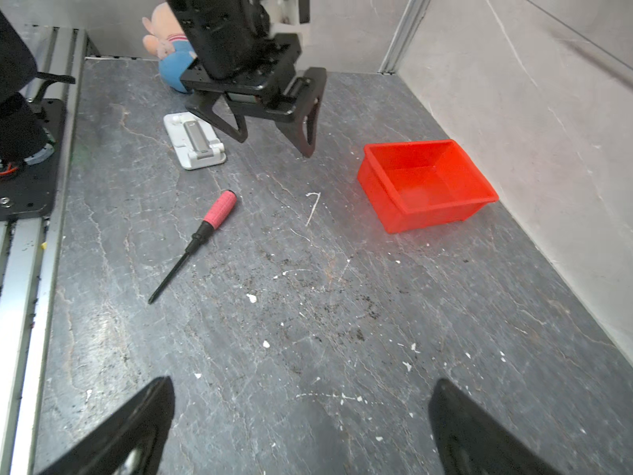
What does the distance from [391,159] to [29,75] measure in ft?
1.57

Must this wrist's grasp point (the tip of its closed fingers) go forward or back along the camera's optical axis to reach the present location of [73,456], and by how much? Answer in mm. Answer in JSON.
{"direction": "back", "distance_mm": 38}

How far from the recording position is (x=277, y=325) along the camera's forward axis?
304mm

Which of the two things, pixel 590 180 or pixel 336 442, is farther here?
pixel 590 180

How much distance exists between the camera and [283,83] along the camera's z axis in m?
0.22

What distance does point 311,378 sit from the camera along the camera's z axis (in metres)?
0.28

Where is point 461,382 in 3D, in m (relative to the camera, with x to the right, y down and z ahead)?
(0.171, 0.162, 0.326)

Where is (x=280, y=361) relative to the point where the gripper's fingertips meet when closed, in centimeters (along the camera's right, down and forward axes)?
(-3.4, 7.4, 19.0)

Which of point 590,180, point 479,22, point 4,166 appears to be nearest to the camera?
point 4,166

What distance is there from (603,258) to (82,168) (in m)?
0.79

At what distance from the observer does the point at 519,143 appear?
1.719 ft

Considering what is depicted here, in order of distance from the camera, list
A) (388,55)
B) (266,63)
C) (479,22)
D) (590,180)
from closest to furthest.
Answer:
(266,63) < (590,180) < (479,22) < (388,55)

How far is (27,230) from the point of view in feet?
0.93

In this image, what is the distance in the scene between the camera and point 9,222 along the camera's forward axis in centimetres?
28.5

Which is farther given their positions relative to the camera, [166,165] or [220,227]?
[166,165]

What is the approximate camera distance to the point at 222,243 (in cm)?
33.8

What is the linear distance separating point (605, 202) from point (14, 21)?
1041 mm

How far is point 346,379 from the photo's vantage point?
294 mm

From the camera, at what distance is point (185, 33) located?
0.620 feet

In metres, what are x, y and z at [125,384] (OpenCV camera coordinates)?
(-0.177, 0.127, 0.239)

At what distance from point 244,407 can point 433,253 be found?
1.075 ft

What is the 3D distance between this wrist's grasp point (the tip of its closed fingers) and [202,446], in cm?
20.9

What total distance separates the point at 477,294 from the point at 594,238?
231 millimetres

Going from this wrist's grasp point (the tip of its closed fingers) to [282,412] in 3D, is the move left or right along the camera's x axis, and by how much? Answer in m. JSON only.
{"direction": "left", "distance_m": 0.029}

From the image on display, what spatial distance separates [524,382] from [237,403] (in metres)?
0.35

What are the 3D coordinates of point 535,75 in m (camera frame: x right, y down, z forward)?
(0.386, -0.269, 0.487)
